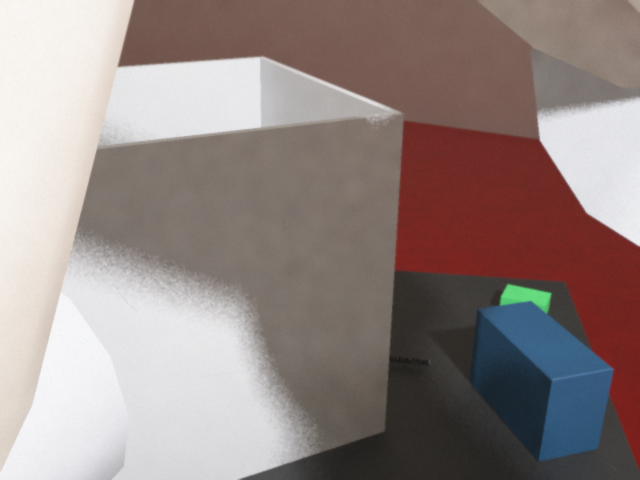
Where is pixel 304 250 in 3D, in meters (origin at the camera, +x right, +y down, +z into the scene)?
(-0.009, 0.006, 0.422)

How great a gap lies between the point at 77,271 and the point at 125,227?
0.03 m

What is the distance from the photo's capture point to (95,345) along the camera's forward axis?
25.3 centimetres

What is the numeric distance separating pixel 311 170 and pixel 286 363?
12.0 centimetres

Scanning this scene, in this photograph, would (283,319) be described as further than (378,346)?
No

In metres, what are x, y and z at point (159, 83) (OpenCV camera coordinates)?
(-0.118, -0.115, 0.546)

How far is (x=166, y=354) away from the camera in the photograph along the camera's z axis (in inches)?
15.93

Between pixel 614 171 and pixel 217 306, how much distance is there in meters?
0.26

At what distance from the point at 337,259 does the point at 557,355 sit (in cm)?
16.3

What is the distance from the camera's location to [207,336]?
0.41 meters

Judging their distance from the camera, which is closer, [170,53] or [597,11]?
[597,11]

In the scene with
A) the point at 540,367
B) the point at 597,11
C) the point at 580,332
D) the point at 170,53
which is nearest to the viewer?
the point at 597,11

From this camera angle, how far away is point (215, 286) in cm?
40.3

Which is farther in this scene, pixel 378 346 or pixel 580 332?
pixel 580 332

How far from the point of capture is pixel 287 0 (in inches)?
168.19

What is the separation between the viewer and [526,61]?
3.77 metres

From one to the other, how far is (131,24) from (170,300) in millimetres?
4827

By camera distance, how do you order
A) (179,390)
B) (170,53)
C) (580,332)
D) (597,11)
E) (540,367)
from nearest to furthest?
(597,11), (179,390), (540,367), (580,332), (170,53)

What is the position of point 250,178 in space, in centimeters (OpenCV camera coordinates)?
(-3.6, -3.2, 38.9)

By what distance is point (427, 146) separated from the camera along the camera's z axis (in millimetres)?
3722

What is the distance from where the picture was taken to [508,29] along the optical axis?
375.6cm

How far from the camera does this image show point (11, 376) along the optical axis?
189 millimetres

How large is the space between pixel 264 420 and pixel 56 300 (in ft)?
0.90
